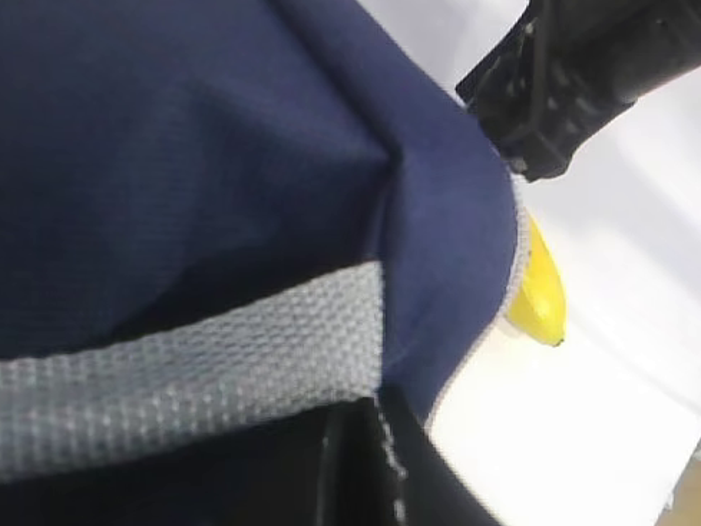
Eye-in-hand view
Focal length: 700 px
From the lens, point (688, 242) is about 49.0 cm away.
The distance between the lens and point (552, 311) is 36.2 cm.
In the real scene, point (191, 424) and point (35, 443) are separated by 2.1 cm, point to point.
